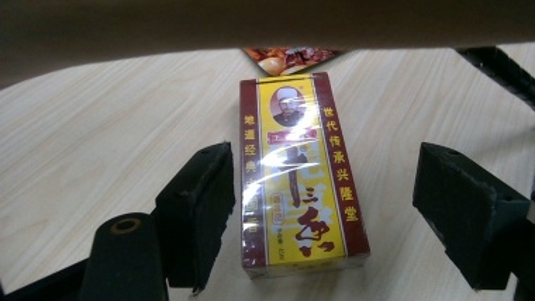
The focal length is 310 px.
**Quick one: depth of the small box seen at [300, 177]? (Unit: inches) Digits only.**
6.2

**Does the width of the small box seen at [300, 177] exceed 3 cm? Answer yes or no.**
Yes

